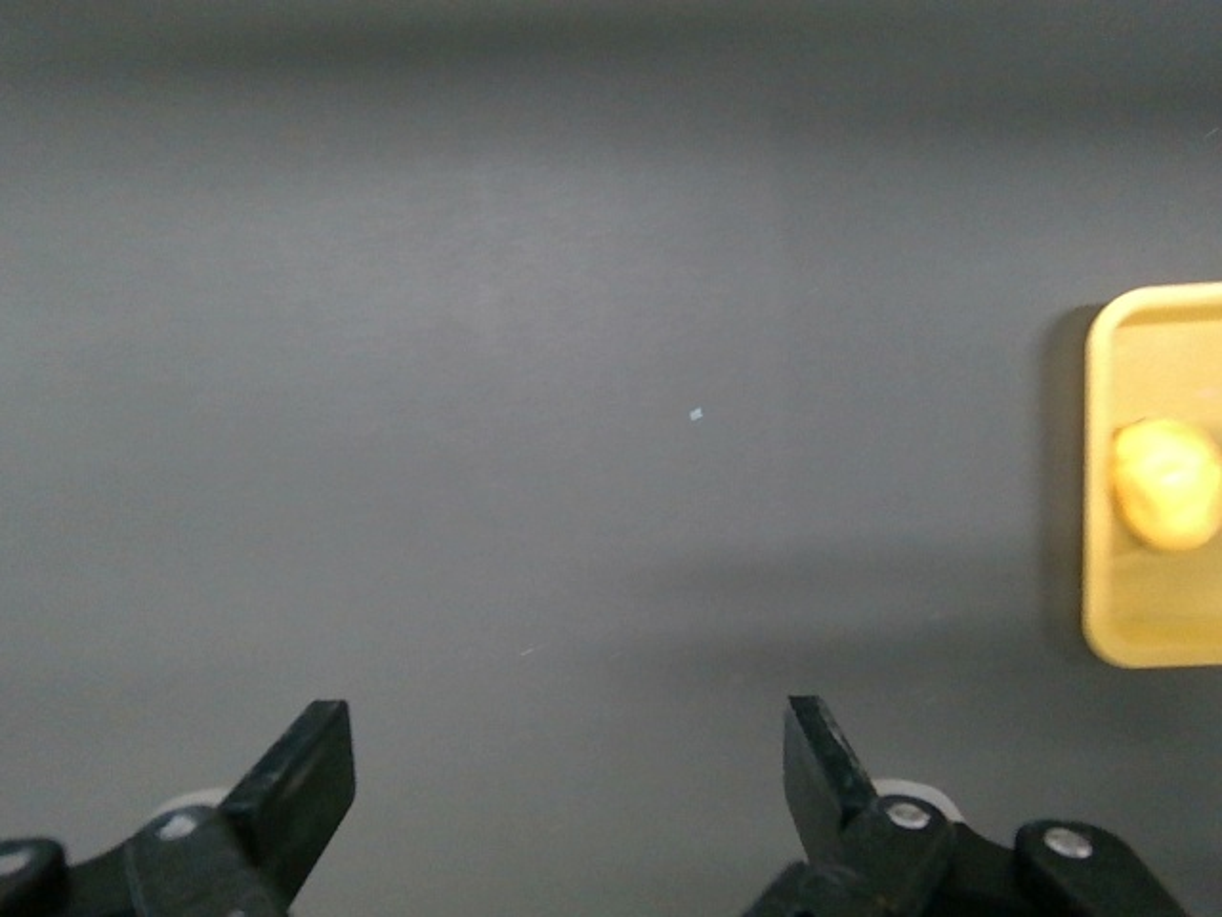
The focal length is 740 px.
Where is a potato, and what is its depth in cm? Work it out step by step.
Location: (1163, 482)
Endpoints: (1165, 419), (1165, 551)
Size in pixels = 551 − 419 = 132 px
True size ≈ 9.0 cm
Depth = focal length × true size ÷ size in pixels = 740 × 9.0 ÷ 132 = 50.5 cm
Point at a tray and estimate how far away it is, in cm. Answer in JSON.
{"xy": [1108, 574], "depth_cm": 52.5}
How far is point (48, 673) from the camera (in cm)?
58.0
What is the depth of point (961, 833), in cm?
10.7
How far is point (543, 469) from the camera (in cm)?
54.8
